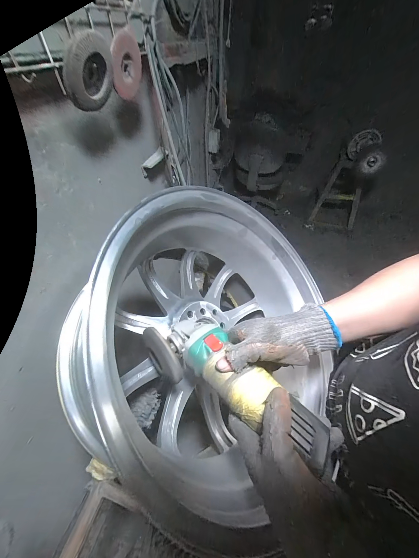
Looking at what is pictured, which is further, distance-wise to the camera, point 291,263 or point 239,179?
point 239,179

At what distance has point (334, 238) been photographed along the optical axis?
6.037 ft

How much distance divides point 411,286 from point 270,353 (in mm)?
221

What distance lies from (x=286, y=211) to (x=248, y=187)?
417mm

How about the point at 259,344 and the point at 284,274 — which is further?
the point at 284,274

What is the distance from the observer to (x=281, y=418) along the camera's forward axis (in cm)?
22.3

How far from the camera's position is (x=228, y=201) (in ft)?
1.36

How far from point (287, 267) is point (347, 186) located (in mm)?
1620

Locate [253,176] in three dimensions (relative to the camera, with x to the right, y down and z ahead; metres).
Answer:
(0.354, -0.833, 1.696)

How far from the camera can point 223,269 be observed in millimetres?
555

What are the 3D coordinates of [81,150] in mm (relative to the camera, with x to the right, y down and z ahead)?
(-258, -260, 424)

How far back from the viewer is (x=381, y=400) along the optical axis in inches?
8.94

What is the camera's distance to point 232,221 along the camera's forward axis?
454 mm

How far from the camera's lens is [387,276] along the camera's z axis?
313 mm

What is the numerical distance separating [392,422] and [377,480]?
80 mm

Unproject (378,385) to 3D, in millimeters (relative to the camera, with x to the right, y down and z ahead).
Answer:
(192, 121, 239)

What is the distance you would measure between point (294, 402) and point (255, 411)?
0.05m

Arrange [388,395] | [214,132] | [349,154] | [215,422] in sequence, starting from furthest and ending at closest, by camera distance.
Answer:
[349,154] → [214,132] → [215,422] → [388,395]

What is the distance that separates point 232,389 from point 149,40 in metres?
0.69

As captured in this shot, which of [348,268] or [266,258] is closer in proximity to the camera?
[266,258]

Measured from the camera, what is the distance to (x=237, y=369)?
278mm

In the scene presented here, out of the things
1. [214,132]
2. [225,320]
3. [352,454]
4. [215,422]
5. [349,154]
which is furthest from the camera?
[349,154]

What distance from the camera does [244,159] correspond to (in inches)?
61.06
